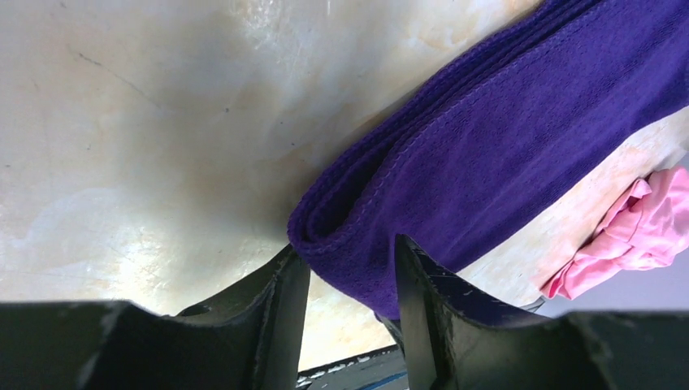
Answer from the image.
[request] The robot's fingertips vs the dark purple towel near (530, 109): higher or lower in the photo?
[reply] Lower
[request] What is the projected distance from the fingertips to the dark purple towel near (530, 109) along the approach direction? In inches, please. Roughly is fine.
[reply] 2
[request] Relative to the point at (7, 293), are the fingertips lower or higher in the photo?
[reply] Higher
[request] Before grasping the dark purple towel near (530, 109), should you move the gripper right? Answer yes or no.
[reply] Yes
